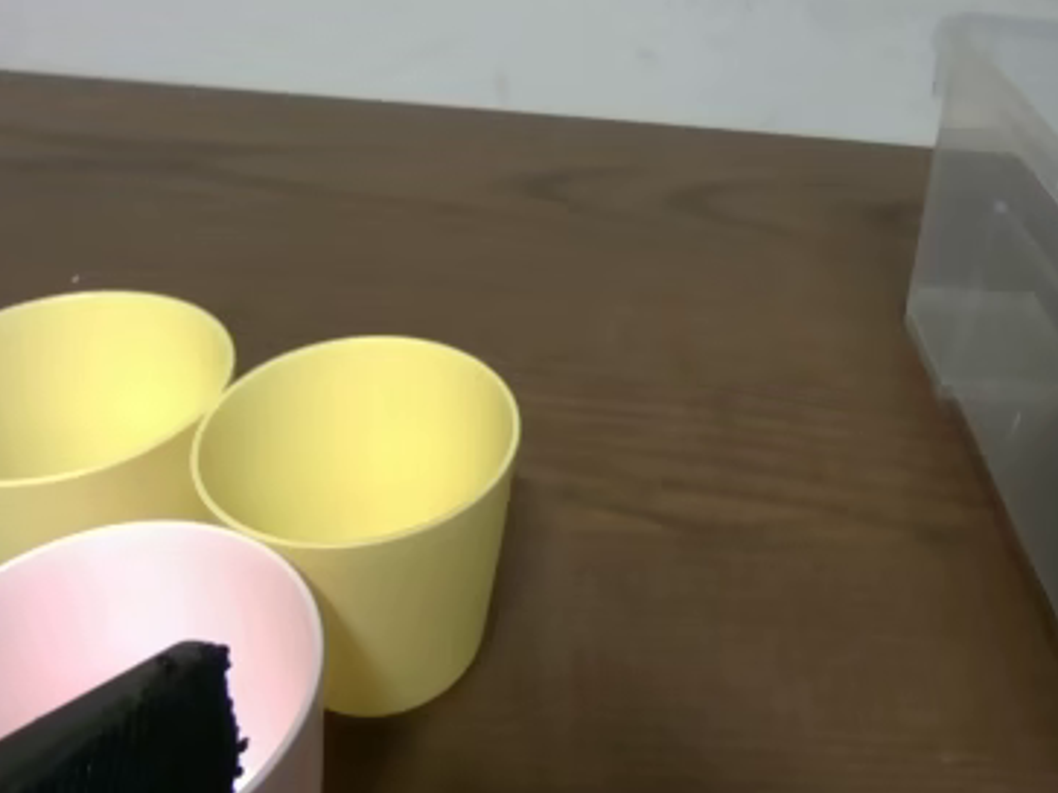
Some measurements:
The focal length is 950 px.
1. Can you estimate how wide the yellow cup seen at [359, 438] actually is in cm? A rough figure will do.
6 centimeters
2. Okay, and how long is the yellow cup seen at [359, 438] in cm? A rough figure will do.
9 centimeters
